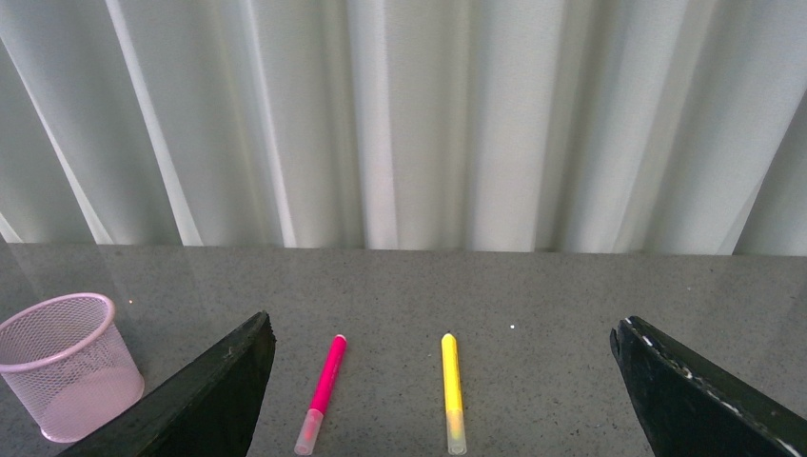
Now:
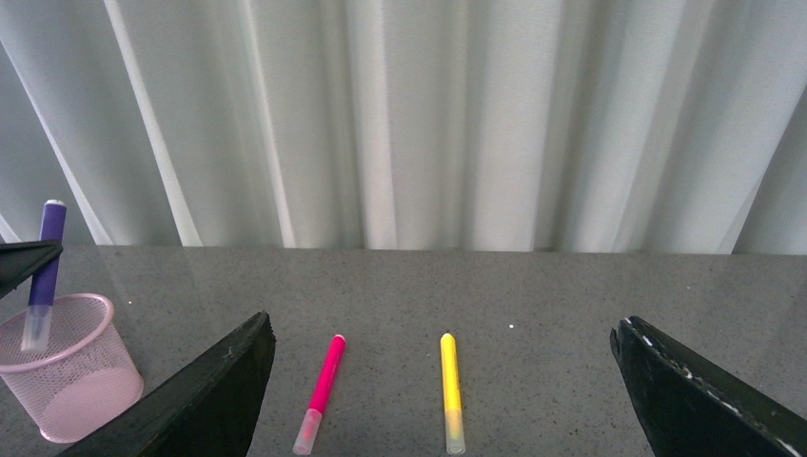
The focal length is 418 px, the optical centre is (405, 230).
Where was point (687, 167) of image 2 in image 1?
[688, 167]
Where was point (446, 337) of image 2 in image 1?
[447, 337]
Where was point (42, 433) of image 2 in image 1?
[43, 433]
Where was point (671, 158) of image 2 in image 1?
[672, 159]
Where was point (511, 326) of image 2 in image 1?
[512, 326]
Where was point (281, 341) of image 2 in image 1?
[282, 341]
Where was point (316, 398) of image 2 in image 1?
[317, 398]
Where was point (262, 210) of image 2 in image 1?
[262, 210]
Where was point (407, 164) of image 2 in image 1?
[408, 164]
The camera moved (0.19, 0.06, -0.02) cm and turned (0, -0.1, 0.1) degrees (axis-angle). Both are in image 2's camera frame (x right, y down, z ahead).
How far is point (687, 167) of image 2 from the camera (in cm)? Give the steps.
Same point in image 1: (688, 167)
Lens distortion: small
Without the rotation = (688, 167) rotated by (0, 0.1, -0.1) degrees = (689, 166)
Shift in x = 689 − 687 = 2 px, too small to triangulate
Estimated depth ≈ 59.7 cm
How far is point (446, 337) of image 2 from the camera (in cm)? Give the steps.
Same point in image 1: (447, 337)
Lens distortion: small
Without the rotation = (447, 337) rotated by (0, 0.1, -0.1) degrees = (448, 337)
Shift in x = 448 − 446 = 2 px, too small to triangulate
Estimated depth ≈ 45.6 cm
